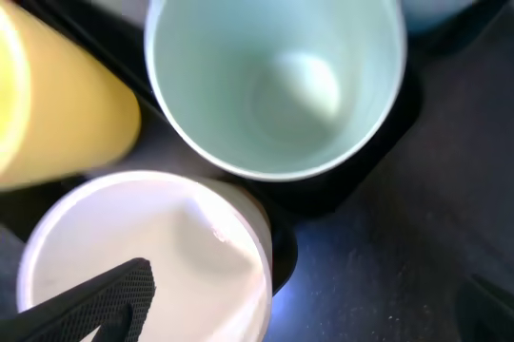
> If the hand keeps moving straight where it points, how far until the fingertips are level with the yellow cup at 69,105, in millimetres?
32 millimetres
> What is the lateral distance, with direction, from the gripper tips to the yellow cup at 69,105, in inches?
left: 3.1 inches
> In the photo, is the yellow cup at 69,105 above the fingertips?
yes
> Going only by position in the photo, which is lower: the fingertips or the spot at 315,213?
the fingertips
